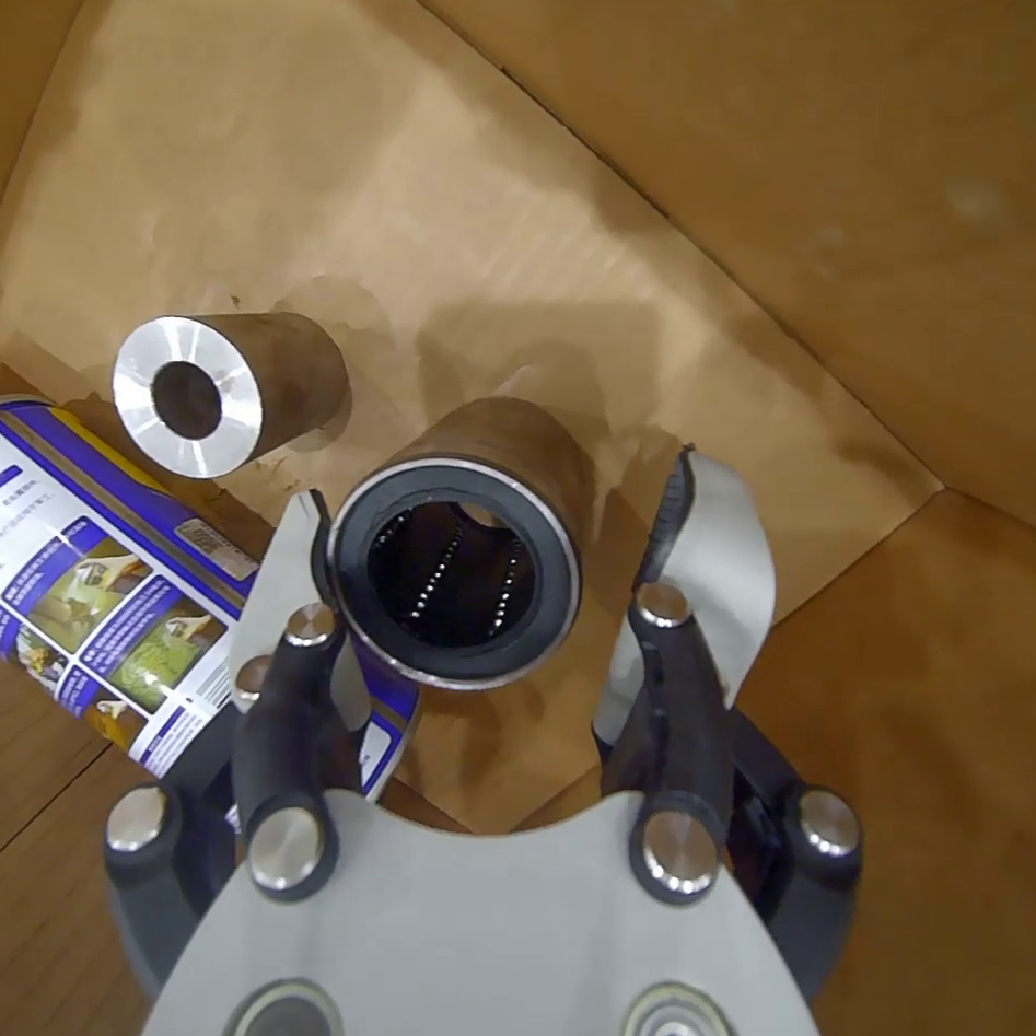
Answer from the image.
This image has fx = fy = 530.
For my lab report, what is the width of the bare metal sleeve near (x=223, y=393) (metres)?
About 0.037m
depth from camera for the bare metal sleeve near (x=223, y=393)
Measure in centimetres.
About 11.8cm
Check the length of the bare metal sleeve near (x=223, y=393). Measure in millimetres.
About 61mm
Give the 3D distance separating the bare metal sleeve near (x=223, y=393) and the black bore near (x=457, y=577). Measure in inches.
About 2.7in
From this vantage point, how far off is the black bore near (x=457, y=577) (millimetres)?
About 123mm
